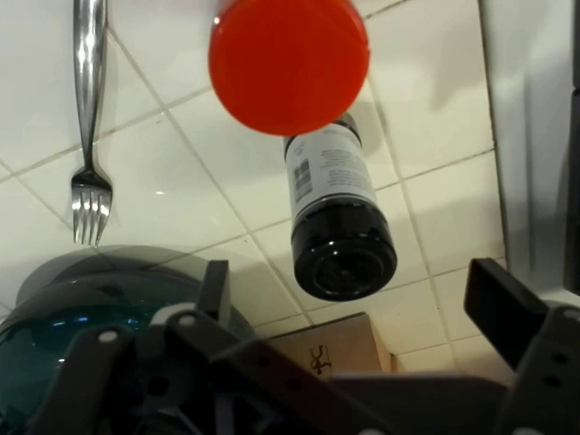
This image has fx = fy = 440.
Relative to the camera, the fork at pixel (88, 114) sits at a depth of 0.24 metres.
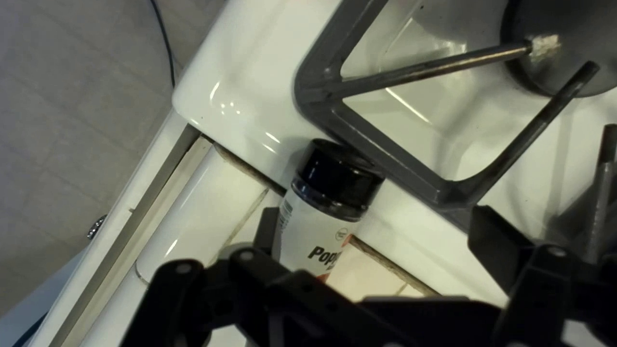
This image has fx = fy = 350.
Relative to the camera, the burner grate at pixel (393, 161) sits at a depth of 0.21 metres.
